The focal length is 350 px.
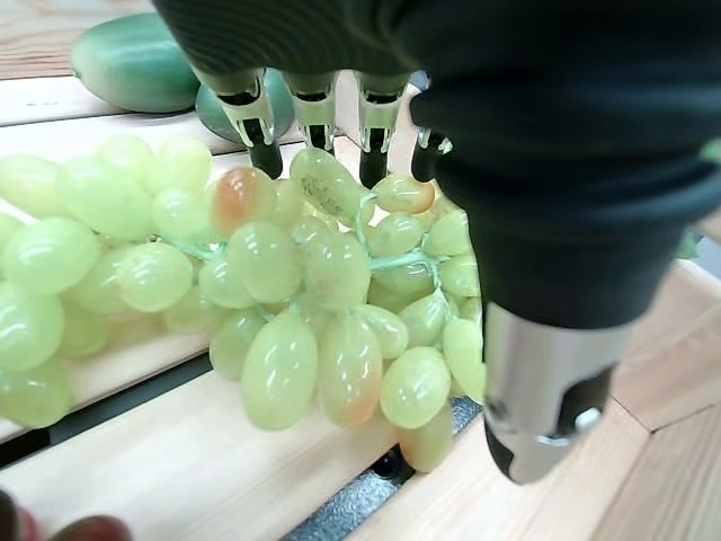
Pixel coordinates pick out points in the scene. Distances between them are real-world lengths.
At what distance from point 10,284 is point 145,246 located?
0.04m

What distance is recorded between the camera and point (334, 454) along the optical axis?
0.447 feet

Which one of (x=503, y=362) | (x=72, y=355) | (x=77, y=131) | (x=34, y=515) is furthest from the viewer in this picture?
(x=77, y=131)

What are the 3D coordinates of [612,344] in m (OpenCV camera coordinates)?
(0.043, 0.009, 0.062)

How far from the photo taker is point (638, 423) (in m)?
0.17

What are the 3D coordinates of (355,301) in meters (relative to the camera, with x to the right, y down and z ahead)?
(-0.004, 0.004, 0.117)

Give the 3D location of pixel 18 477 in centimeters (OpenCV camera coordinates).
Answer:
(-11.5, 6.1, 11.4)

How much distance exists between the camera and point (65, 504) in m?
0.11

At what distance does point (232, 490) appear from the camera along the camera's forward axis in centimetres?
12.3

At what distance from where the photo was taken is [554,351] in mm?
63

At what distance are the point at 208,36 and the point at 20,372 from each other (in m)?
0.12

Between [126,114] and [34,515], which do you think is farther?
[126,114]

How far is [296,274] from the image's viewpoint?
11.2 centimetres

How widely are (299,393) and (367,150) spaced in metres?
0.11

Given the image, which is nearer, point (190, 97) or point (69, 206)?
point (69, 206)

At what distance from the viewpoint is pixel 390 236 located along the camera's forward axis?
13.4cm

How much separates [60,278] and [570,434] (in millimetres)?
144

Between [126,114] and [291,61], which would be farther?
[126,114]

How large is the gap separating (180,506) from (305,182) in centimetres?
11.8

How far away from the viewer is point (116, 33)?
9.52 inches

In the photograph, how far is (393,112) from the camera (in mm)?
137

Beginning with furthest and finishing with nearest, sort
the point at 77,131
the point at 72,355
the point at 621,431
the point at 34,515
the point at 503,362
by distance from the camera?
the point at 77,131, the point at 621,431, the point at 72,355, the point at 34,515, the point at 503,362

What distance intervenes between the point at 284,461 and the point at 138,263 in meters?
0.09
